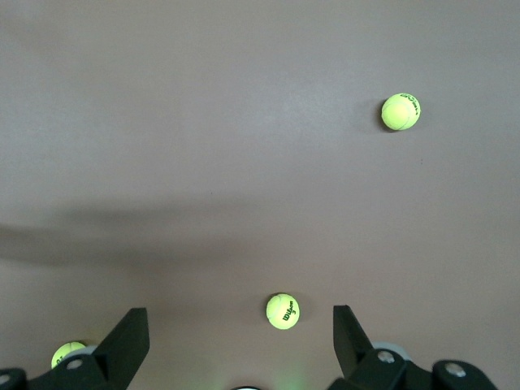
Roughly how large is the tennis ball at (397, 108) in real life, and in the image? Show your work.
Physical span ≈ 6.3 cm
Opposite edges: (388, 99), (413, 123)
Span in pixels = √((413 - 388)² + (123 - 99)²) = 35 px
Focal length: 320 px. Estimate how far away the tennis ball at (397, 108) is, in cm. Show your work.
Distance from the camera = focal length · physical span / span in pixels = 320 · 6.3 / 35 = 57.6 cm
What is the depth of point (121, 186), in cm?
64.2
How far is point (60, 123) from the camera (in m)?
0.623
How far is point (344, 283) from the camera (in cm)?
67.3
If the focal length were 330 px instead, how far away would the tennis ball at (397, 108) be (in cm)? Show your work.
Distance from the camera = focal length · physical span / span in pixels = 330 · 6.3 / 35 = 59.4 cm
